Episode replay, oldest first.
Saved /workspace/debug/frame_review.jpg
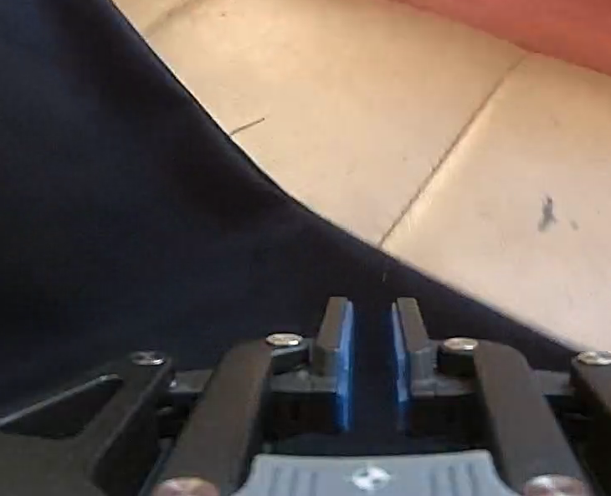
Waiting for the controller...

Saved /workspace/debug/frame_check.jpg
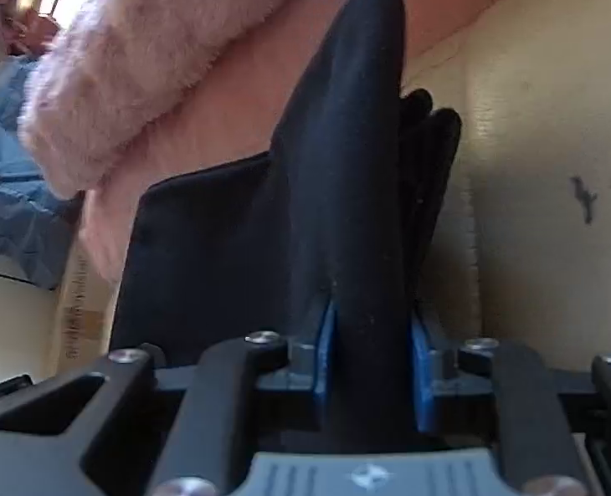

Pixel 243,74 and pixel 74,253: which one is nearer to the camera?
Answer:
Of the two, pixel 243,74 and pixel 74,253, the one nearest the camera is pixel 243,74.
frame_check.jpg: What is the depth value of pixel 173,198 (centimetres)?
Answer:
Looking through the camera, pixel 173,198 is about 20.7 cm away.
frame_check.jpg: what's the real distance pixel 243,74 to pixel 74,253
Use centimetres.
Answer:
As the crow flies, pixel 243,74 to pixel 74,253 is 111.0 cm.
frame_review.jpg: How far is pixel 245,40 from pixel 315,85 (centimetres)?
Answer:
The real-world distance between pixel 245,40 and pixel 315,85 is approximately 5.5 cm.
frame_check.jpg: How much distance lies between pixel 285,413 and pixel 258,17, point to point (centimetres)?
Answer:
Measured point to point, pixel 285,413 and pixel 258,17 are 26.3 cm apart.
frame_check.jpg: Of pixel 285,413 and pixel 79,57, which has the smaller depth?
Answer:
Measured from the camera, the closer of pixel 285,413 and pixel 79,57 is pixel 285,413.
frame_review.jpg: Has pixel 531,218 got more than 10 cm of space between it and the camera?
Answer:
yes
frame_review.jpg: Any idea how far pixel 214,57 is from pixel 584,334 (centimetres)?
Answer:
The Euclidean distance from pixel 214,57 to pixel 584,334 measures 21.2 cm.
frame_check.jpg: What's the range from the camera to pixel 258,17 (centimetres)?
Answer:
Pixel 258,17 has a depth from the camera of 31.1 cm.
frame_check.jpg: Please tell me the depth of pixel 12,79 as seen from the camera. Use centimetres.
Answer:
The estimated depth of pixel 12,79 from the camera is 136.4 cm.
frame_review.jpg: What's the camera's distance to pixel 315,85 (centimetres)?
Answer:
The distance between the camera and pixel 315,85 comes out to 27.1 cm.
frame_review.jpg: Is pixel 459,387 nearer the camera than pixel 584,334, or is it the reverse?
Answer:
Between pixel 584,334 and pixel 459,387, the nearer to the camera turns out to be pixel 459,387.
